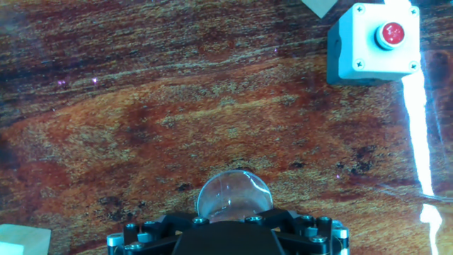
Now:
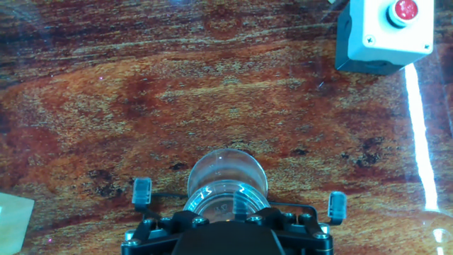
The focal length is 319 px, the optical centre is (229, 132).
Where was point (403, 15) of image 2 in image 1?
[391, 39]
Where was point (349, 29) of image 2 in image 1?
[339, 49]
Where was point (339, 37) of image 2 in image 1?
[329, 52]
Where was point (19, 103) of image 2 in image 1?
[25, 138]
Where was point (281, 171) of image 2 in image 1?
[281, 184]
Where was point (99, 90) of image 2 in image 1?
[101, 120]
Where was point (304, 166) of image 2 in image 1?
[302, 177]
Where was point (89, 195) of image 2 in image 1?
[102, 221]
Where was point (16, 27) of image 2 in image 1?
[13, 64]
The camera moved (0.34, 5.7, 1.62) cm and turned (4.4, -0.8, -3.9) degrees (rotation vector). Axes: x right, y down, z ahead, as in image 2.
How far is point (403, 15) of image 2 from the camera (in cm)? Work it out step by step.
Same point in image 1: (391, 39)
Lens distortion: small
With the camera's turn undone = (391, 39) rotated by (-4.4, 0.8, 3.9) degrees = (399, 76)
Shift in y = 76 − 15 = 61 px
Pixels from centre = 76 − 132 = -56 px
Depth = (focal length × move down − pixels from centre × move ahead) / shift = (319 × 5.7 − (-56) × 1.62) / 61 = (1818.3 − (-90.72)) / 61 = 1909.02 / 61 = 31.3 cm
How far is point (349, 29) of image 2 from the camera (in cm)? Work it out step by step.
Same point in image 1: (339, 49)
Lens distortion: small
With the camera's turn undone = (339, 49) rotated by (-4.4, 0.8, 3.9) degrees = (347, 82)
Shift in y = 82 − 29 = 53 px
Pixels from centre = 82 − 132 = -50 px
Depth = (focal length × move down − pixels from centre × move ahead) / shift = (319 × 5.7 − (-50) × 1.62) / 53 = (1818.3 − (-81)) / 53 = 1899.3 / 53 = 35.8 cm
